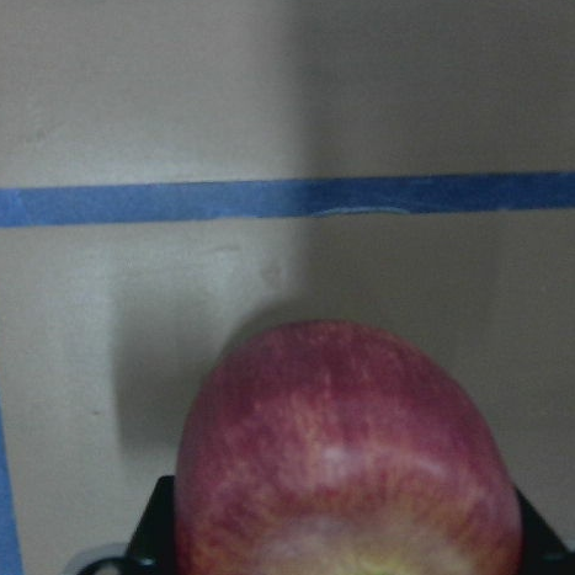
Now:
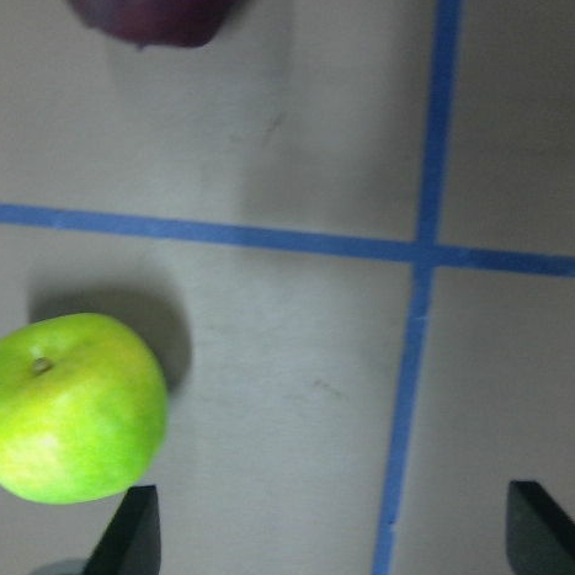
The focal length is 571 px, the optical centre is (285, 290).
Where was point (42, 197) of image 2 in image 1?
out of view
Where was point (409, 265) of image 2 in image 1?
out of view
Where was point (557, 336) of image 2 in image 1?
[214, 324]
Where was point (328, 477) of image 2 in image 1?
out of view
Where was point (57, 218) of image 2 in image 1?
out of view
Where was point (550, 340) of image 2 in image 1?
[206, 332]
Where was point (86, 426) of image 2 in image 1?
out of view
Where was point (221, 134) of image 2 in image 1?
out of view
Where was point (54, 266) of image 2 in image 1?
out of view
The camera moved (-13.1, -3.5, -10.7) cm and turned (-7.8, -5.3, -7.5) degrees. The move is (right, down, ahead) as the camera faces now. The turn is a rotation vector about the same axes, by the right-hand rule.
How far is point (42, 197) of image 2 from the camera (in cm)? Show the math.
In image 1: out of view, so can't triangulate
Depth ≈ 26.3 cm
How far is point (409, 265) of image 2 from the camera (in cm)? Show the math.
In image 1: out of view, so can't triangulate
Depth ≈ 26.0 cm
